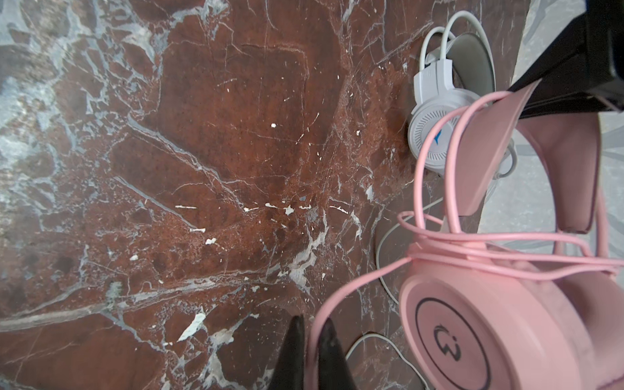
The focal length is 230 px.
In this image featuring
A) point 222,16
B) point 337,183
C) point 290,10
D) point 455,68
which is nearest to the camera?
point 222,16

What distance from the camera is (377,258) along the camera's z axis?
33.1 centimetres

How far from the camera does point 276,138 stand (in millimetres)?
226

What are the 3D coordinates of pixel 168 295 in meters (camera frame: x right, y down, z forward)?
(-0.121, 0.080, 0.189)

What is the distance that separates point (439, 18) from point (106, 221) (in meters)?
0.475

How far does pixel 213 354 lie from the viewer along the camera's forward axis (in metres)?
0.217

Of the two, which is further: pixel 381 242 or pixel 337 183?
pixel 381 242

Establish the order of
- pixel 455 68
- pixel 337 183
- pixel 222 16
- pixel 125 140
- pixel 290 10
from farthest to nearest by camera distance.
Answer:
pixel 455 68
pixel 337 183
pixel 290 10
pixel 222 16
pixel 125 140

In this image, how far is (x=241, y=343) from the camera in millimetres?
231

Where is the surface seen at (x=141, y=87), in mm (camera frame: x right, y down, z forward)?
(-125, -73, 164)

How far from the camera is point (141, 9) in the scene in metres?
0.159

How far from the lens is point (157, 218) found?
17.8 centimetres

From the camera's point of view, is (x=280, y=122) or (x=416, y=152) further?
(x=416, y=152)

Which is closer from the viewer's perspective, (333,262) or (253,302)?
(253,302)

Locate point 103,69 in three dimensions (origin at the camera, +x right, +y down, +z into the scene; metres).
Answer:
(-0.142, -0.080, 0.151)

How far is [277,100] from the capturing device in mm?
223

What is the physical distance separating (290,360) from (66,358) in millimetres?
201

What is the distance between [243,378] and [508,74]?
0.719m

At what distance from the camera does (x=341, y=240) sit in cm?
29.2

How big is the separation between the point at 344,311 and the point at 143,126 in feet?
0.976

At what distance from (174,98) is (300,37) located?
13.4 centimetres

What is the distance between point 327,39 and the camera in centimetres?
24.6

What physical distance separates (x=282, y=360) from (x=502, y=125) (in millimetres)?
194
